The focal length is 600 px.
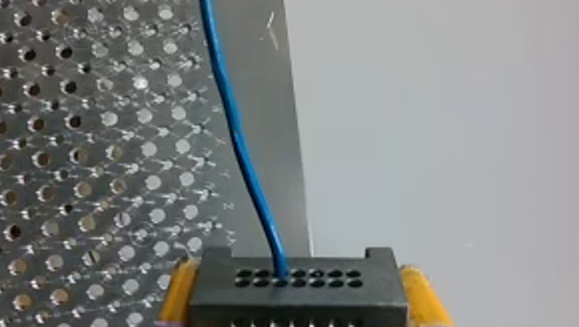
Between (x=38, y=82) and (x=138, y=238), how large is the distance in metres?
0.10

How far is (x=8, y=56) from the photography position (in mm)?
345

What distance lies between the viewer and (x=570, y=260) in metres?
0.42

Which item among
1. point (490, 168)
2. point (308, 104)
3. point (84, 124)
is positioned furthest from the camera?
point (490, 168)

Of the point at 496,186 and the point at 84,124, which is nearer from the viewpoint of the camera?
the point at 84,124

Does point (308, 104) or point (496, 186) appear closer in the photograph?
point (308, 104)

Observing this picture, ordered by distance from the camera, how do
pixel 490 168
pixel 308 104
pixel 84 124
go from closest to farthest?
pixel 84 124, pixel 308 104, pixel 490 168

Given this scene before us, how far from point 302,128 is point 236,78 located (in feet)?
0.17

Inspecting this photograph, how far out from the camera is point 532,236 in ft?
1.36

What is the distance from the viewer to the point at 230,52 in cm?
37.1

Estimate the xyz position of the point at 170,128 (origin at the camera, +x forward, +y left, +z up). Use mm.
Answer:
(361, 71, 21)

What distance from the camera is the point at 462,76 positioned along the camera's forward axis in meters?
0.41

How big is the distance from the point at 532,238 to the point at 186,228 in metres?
0.24

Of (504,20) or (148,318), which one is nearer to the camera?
(148,318)

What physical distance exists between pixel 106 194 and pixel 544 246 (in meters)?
0.29

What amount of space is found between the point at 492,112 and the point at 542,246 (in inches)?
3.93

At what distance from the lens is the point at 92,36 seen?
13.96 inches

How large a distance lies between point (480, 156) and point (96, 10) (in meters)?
0.26

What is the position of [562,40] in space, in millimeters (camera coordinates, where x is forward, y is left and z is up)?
(426, -190, 85)

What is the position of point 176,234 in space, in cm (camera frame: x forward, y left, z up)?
(35.9, 6.8, -4.3)

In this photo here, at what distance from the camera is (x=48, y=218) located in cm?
34.5

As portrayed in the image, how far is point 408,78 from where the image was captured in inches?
15.75

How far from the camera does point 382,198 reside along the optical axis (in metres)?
0.39
